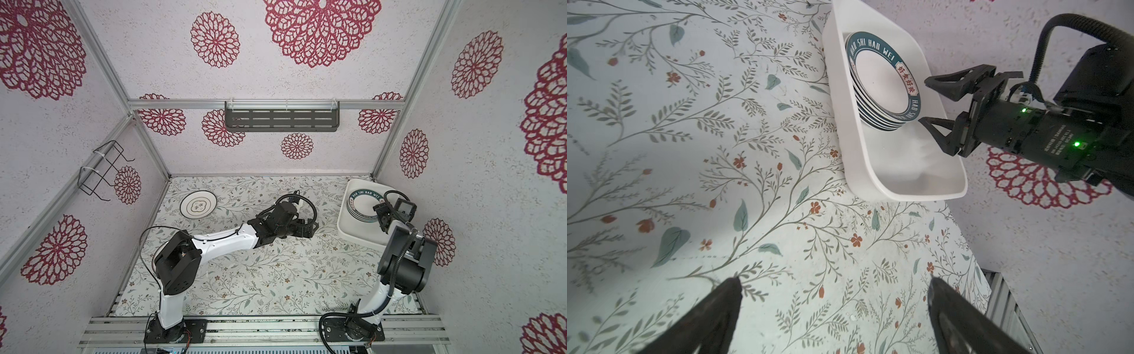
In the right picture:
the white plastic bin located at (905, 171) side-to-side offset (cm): 13.3 right
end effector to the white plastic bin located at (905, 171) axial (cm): 28.3
